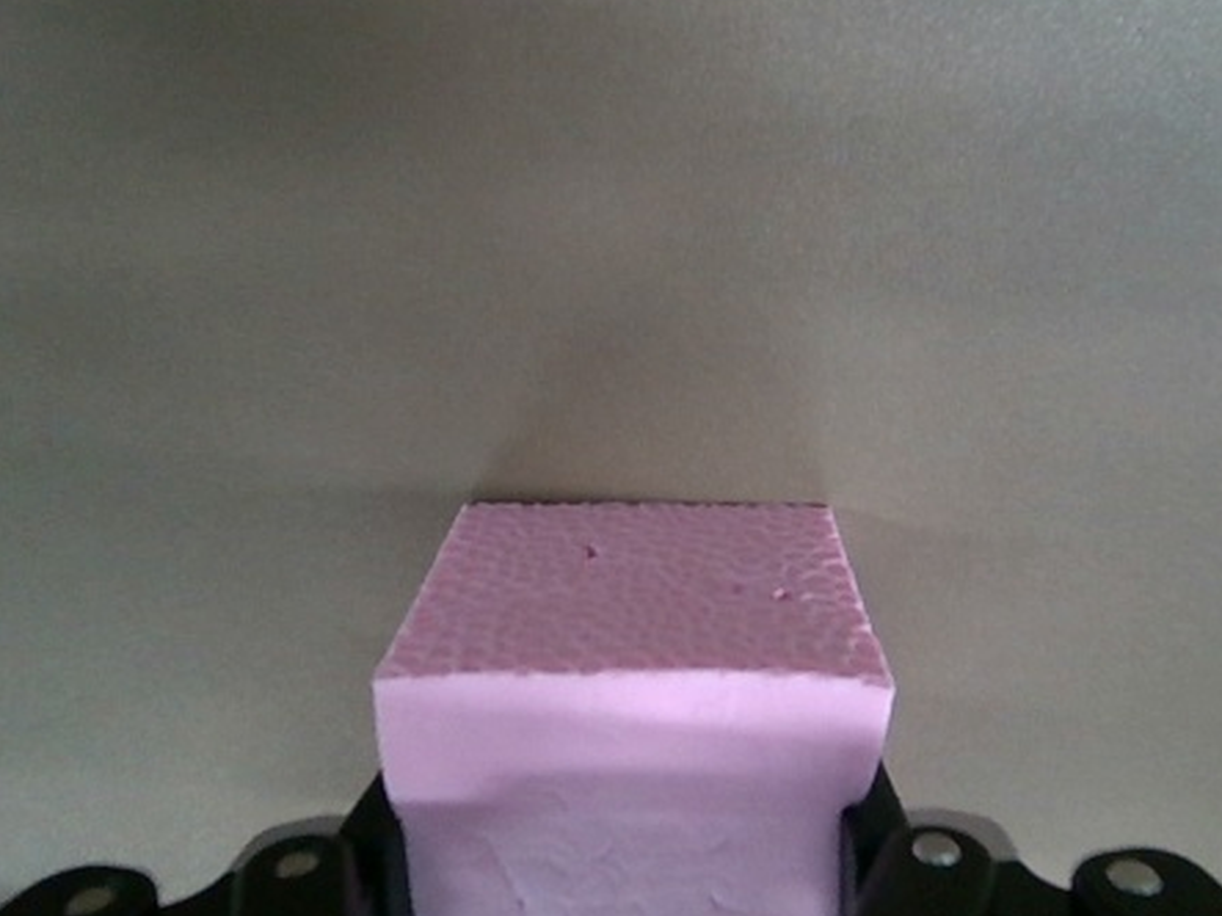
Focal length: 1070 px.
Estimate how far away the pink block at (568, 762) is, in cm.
12.4
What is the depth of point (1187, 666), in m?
0.186
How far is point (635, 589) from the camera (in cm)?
14.3
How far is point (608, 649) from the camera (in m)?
0.126
